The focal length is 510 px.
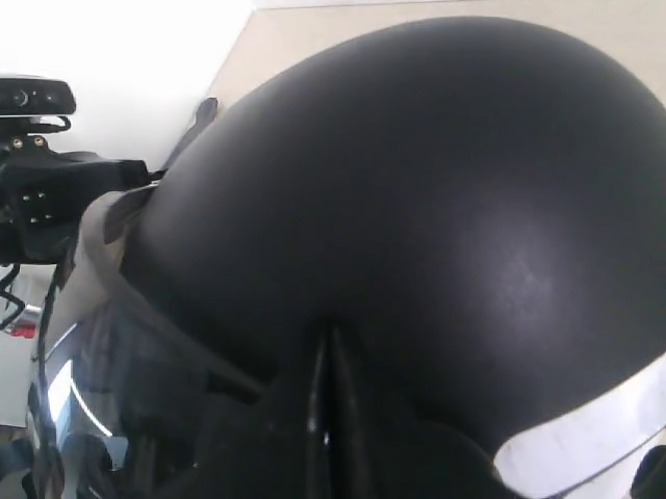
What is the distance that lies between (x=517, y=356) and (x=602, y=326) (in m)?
0.021

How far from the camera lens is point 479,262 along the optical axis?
0.377ft

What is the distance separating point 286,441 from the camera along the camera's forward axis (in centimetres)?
7.2

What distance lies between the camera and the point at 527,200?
12.0 cm

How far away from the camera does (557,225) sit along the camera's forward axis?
0.119 meters

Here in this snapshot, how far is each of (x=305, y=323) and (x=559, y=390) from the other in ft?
0.184

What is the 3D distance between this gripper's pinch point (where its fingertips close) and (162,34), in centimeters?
87.0

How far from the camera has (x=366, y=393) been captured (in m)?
0.087

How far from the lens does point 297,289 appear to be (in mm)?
119

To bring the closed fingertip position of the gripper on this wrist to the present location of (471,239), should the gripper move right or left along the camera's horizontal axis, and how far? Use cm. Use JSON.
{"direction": "right", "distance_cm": 3.2}

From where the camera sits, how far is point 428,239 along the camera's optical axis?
0.118m

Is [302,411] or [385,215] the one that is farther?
[385,215]

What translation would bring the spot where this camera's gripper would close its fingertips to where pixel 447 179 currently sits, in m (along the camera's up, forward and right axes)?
(0.044, 0.002, 0.028)

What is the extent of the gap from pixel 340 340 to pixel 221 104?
34.84 inches

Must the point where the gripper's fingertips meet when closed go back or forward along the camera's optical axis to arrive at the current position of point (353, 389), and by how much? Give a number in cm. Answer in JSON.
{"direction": "back", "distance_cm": 3.2}

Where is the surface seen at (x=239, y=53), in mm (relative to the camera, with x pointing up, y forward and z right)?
(331, 970, -173)

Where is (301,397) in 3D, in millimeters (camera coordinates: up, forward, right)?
(-28, 85, -5)

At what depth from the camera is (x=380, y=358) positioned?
11.2 centimetres

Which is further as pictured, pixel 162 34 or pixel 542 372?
pixel 162 34

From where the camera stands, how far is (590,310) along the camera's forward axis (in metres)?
0.114

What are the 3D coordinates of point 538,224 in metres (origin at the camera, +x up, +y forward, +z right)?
(0.001, 0.118, 0.047)

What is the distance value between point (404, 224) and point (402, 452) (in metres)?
0.060

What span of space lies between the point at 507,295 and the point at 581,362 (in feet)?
0.069

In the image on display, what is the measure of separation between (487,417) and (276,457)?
0.192 ft

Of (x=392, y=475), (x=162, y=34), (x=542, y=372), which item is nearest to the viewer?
(x=392, y=475)

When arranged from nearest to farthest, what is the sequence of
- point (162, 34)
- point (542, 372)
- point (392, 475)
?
1. point (392, 475)
2. point (542, 372)
3. point (162, 34)

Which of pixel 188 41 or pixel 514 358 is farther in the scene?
pixel 188 41
